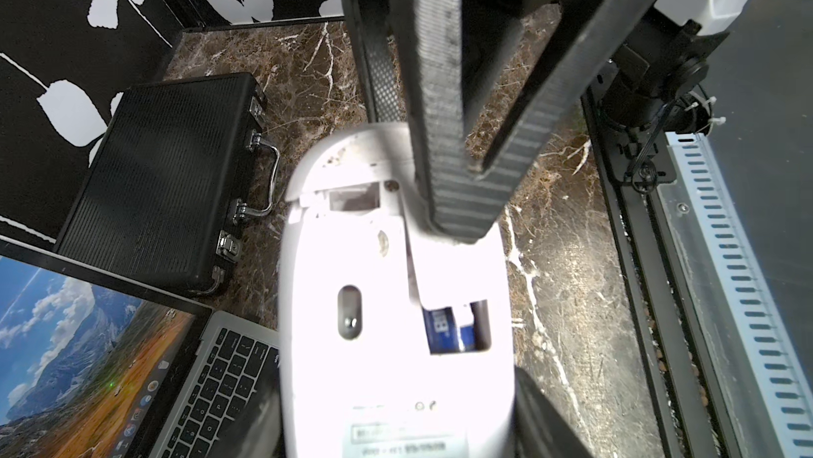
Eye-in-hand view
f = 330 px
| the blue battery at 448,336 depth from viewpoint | 7.7 centimeters |
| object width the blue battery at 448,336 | 1.1 centimeters |
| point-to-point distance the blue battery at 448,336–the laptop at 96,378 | 39.4 centimeters |
